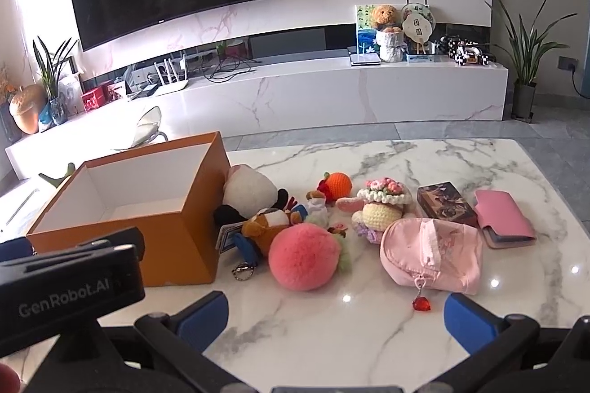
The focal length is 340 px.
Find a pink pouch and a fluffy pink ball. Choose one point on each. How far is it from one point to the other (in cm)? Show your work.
Pink pouch: pixel (434, 253), depth: about 34.8 cm
Fluffy pink ball: pixel (304, 253), depth: about 36.6 cm
Difference across the image: about 13.9 cm
Depth difference = 36.6 - 34.8 = 1.8 cm
Total distance = sqrt(difference across the image^2 + depth difference^2) = sqrt(13.9^2 + 1.8^2) = 14.0 cm
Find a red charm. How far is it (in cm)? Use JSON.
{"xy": [422, 304], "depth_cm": 35.8}
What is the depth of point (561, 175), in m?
1.23
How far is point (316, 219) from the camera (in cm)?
43.1
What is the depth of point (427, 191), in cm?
48.9
